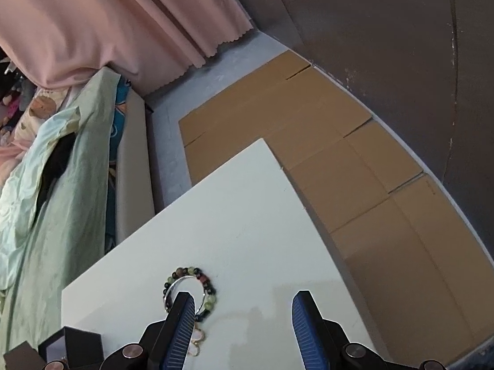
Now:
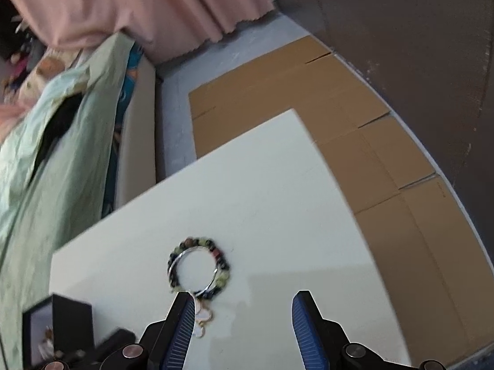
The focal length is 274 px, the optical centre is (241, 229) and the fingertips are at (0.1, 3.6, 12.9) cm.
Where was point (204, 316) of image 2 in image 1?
[197, 337]
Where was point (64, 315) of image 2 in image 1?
[76, 345]
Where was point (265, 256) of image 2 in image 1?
[246, 278]
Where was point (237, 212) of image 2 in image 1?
[219, 241]
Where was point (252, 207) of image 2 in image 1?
[232, 234]
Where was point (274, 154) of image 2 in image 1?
[249, 183]
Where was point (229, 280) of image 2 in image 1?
[216, 303]
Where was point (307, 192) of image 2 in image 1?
[280, 215]
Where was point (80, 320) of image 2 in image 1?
[91, 348]
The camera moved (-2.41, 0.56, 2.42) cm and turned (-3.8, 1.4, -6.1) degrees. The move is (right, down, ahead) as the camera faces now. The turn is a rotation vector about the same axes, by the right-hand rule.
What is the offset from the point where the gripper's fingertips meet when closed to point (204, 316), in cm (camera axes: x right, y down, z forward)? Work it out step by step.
Same point in image 1: (197, 337)
Lens distortion: small
Without the rotation = (197, 337) rotated by (3.8, -1.4, 6.1) degrees = (181, 312)
Shift in x = 181 - 204 = -23 px
Pixels from centre = 181 - 241 = -60 px
Depth = (focal length × move right - pixels from centre × move ahead) / shift = (274 × (-2.41) - (-60) × 2.42) / (-23) = (-660.34 - (-145.2)) / (-23) = -515.14 / (-23) = 22.4 cm
Right of the camera ≈ -3.2 cm
Down from the camera ≈ 7.4 cm
Offset = (right, down, depth) - fingertips = (-3.2, 7.4, 22.4) - (0.1, 3.6, 12.9) = (-3.3, 3.8, 9.5) cm
Between the fingers? no
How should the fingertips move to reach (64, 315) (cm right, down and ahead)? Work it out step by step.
Same point in image 1: (76, 345)
Lens distortion: too large to triangulate
Depth ≈ 24.9 cm
Right of the camera ≈ -19.9 cm
Down from the camera ≈ 9.6 cm
Offset = (right, down, depth) - fingertips = (-19.9, 9.6, 24.9) - (0.1, 3.6, 12.9) = (-20.0, 6.0, 12.0) cm
Between the fingers? no
